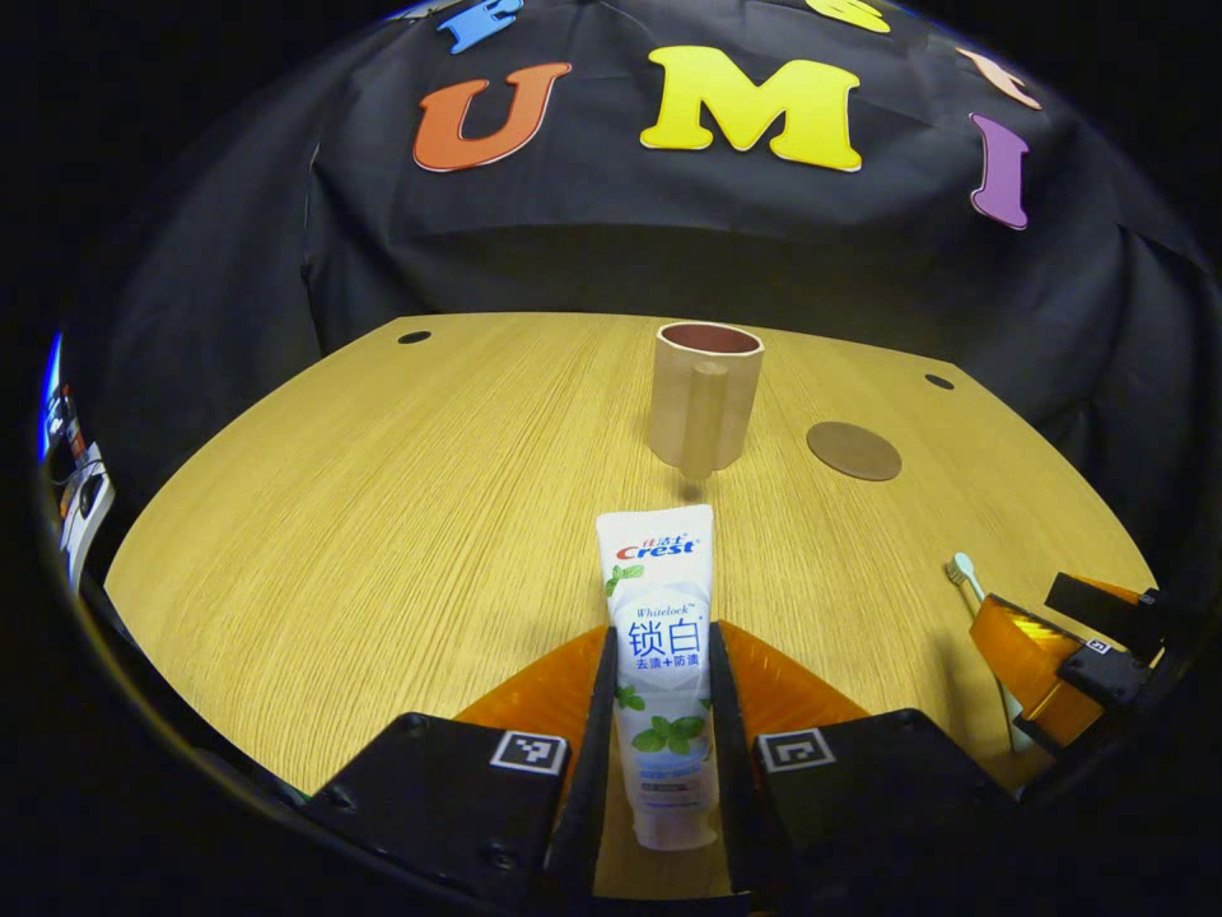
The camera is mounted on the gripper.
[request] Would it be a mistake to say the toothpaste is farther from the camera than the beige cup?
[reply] yes
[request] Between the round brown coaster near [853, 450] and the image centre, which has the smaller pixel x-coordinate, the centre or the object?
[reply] the centre
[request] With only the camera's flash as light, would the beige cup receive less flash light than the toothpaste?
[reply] yes
